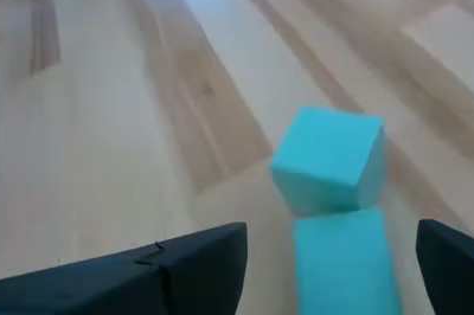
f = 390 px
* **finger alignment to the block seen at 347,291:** 0.2 inches to the right; 0.4 inches down
